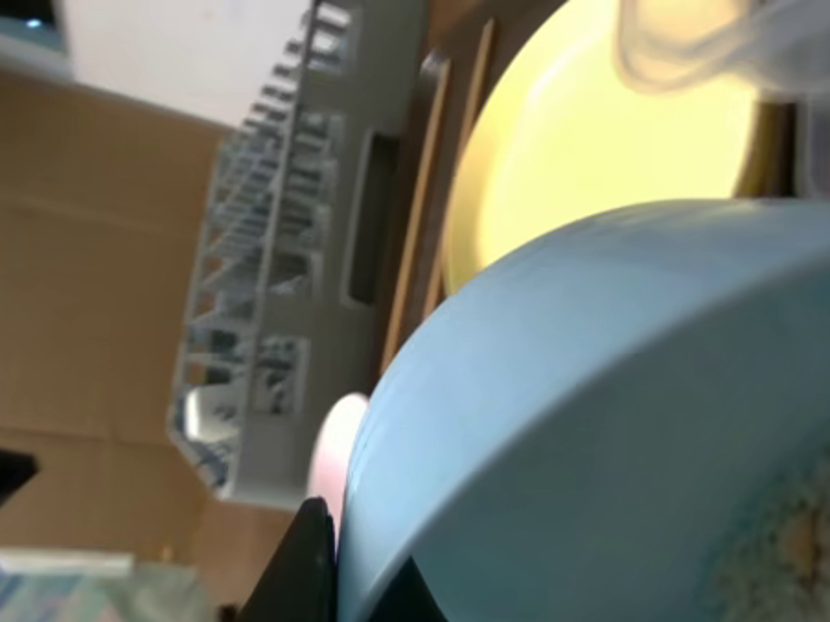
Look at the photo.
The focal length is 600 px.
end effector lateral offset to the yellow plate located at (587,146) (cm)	12.0 to the right
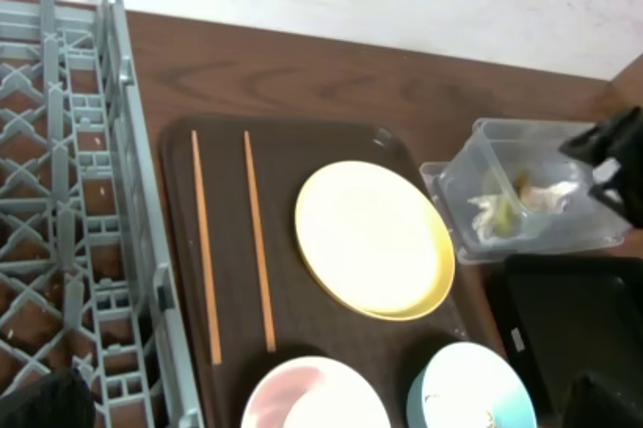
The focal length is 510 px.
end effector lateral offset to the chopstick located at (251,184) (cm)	7.0 to the left
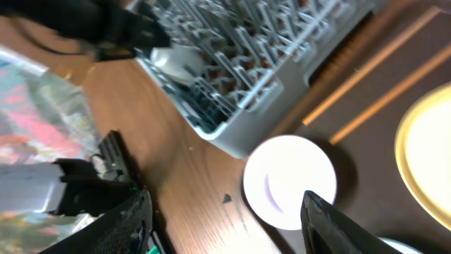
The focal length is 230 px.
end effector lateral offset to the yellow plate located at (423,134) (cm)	24.5 to the right
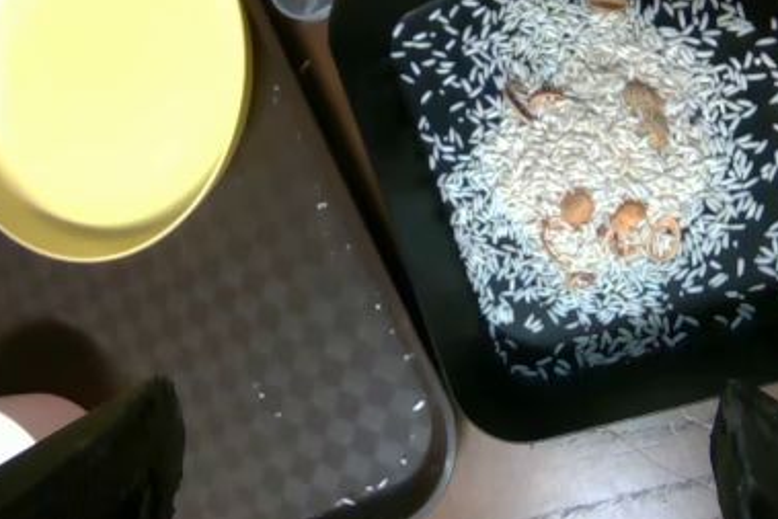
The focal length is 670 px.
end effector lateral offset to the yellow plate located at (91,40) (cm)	17.7 to the left
